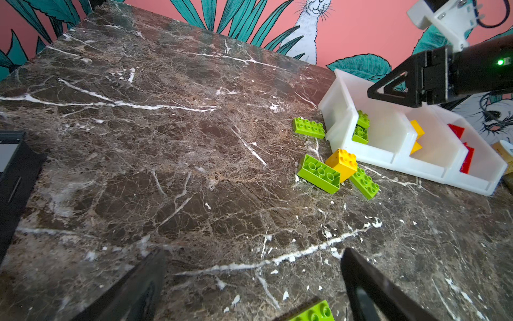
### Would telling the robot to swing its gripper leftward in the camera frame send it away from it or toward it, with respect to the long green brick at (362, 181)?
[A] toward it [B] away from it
[B]

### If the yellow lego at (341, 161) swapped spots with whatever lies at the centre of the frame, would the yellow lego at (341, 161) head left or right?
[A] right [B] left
[B]

